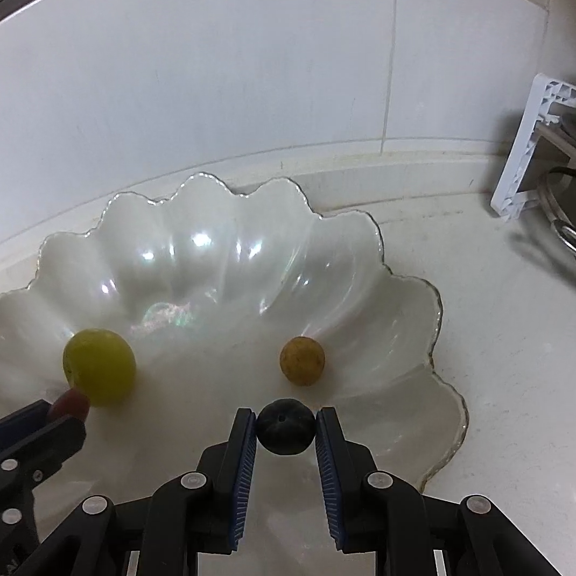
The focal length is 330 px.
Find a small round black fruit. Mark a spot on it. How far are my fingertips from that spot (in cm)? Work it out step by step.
Where the fingertips would meet: pixel (287, 419), depth ~ 12.9 cm
Small round black fruit: pixel (285, 423), depth ~ 11.3 cm
Ahead = object depth - fingertip depth = 11.3 - 12.9 = -1.6 cm
Right of the fingertips ~ -0.1 cm
Down from the fingertips ~ -0.3 cm
Distance = sqrt(ahead**2 + right**2 + down**2) = sqrt((-1.6)**2 + (-0.1)**2 + (-0.3)**2) = 1.6 cm
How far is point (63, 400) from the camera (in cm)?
13.3
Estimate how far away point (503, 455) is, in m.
0.17
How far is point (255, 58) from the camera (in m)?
0.18
